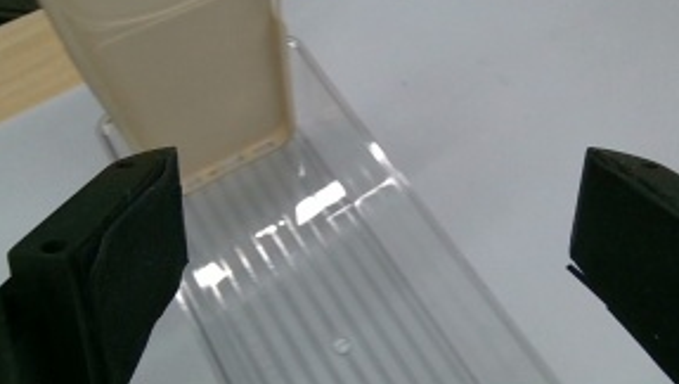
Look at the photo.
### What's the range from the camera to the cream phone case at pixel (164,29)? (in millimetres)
Approx. 197 mm

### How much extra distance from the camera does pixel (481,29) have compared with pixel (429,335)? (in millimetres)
Approx. 88 mm

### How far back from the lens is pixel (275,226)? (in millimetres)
Approx. 275 mm

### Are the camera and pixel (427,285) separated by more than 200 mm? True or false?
True

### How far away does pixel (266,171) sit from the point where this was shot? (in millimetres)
Approx. 288 mm

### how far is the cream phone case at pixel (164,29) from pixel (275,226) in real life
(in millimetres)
Approx. 117 mm

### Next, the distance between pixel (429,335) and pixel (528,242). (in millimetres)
Approx. 76 mm

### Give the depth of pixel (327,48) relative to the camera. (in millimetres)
Approx. 330 mm

